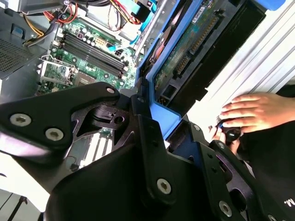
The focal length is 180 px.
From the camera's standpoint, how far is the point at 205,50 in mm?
115

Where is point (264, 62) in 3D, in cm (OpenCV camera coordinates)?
(27.2, -10.8, 41.7)

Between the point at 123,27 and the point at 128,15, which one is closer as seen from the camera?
the point at 128,15

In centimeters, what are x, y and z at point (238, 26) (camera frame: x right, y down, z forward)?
(5.4, -4.9, 10.6)

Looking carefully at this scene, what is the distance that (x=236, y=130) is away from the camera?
0.46m

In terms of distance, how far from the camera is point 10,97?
316mm

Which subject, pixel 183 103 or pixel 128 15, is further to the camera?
pixel 128 15

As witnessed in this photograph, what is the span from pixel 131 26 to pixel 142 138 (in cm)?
33.3

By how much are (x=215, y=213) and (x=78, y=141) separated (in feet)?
1.39

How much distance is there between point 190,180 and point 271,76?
0.47 meters

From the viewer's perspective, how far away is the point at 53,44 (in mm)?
364

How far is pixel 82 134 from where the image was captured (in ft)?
0.33

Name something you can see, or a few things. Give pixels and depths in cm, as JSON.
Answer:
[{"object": "disk", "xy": [194, 41], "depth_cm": 11.7}]

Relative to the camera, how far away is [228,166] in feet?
0.36

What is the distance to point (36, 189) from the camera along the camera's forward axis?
0.06 metres

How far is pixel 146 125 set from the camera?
3.61 inches

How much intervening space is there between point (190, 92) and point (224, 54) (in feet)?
0.11

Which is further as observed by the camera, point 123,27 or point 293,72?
point 293,72
